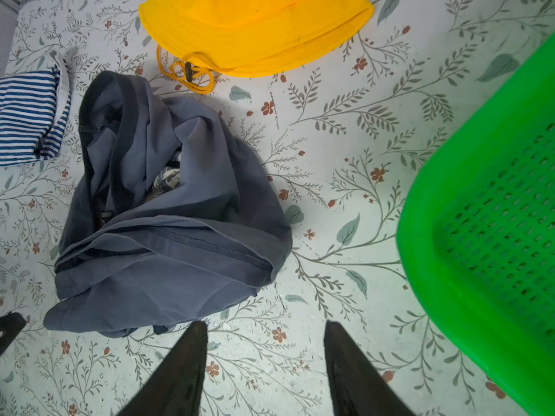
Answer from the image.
Which lies nearer to the arm's fingertips, the floral table cover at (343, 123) or the yellow hat?
Answer:
The floral table cover
Want to know: the green basket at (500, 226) or the cloth at (179, 254), nearer the gripper tips?
Answer:
The cloth
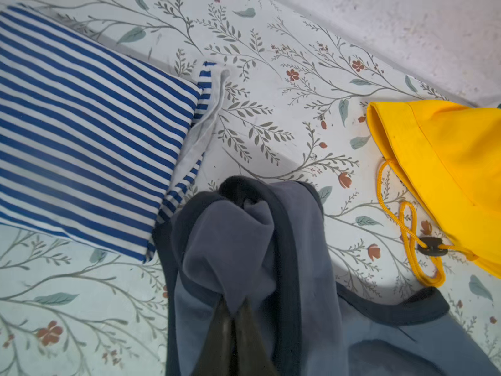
Which lies nearer to the arm's fingertips, the floral table cover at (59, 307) or the yellow hat?
Answer:
The floral table cover
